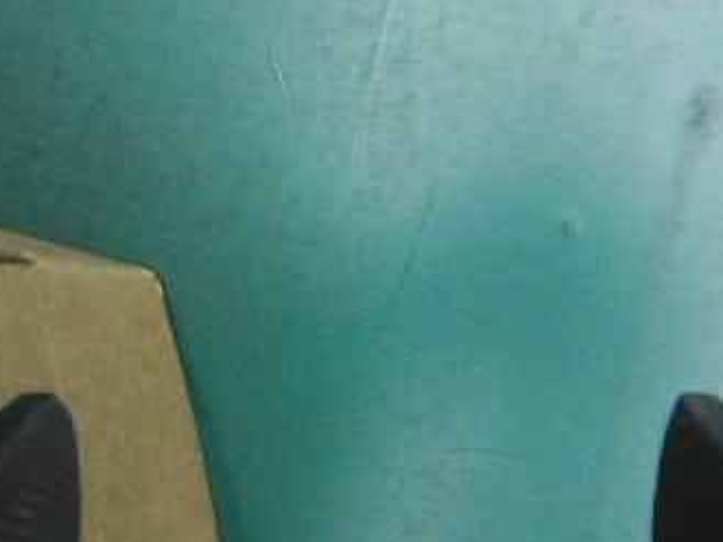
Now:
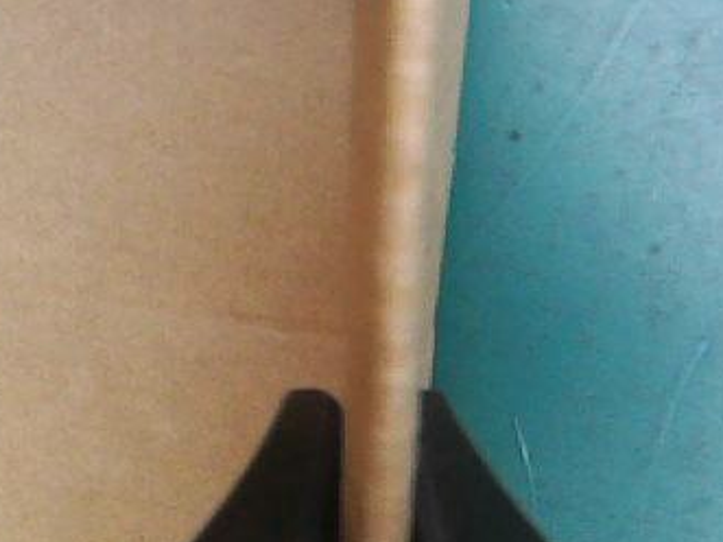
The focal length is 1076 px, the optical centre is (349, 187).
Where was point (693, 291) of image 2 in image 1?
out of view
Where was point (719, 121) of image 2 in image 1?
out of view
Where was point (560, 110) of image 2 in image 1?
out of view
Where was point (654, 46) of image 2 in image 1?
out of view
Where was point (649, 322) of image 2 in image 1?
out of view
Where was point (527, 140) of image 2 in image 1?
out of view
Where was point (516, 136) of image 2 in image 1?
out of view
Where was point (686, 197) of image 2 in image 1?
out of view
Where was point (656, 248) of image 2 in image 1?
out of view
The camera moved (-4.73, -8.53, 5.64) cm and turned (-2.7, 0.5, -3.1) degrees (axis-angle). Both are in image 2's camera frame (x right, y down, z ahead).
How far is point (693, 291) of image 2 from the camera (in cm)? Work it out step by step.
In image 1: out of view, so can't triangulate
Estimated depth ≈ 18.5 cm
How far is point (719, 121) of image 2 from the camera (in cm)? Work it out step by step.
In image 1: out of view, so can't triangulate
Estimated depth ≈ 18.2 cm
